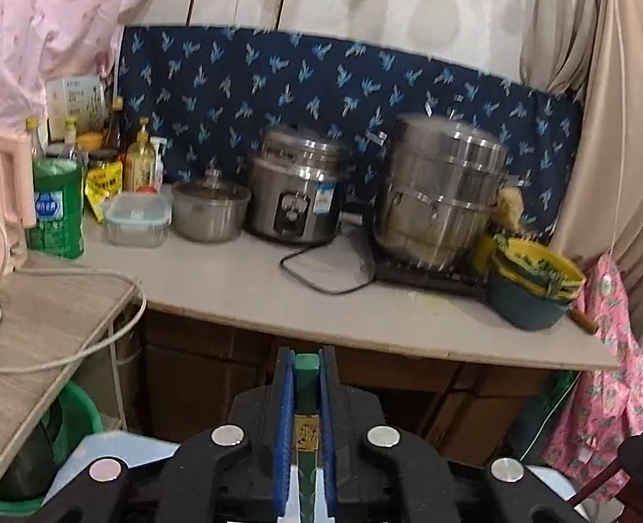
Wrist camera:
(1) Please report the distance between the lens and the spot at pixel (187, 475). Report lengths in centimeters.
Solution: 6.3
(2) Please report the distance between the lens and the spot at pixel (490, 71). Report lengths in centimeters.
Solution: 112.2
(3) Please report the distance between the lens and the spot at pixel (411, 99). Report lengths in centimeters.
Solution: 105.3
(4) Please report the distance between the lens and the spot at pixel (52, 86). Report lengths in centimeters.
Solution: 79.1
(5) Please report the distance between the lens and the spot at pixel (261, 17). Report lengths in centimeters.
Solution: 105.2
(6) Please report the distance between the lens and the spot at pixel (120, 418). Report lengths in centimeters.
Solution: 74.0
